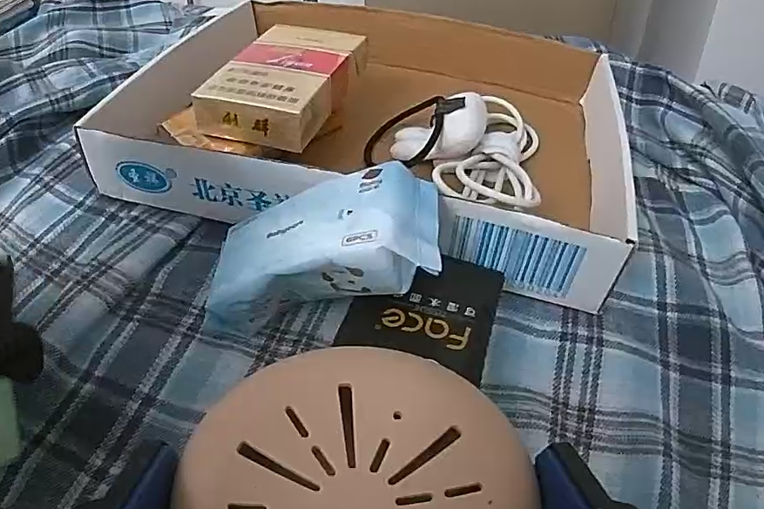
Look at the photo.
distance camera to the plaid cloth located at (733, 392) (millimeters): 171
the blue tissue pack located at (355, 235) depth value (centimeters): 15
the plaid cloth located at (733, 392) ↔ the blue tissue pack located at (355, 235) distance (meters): 0.16
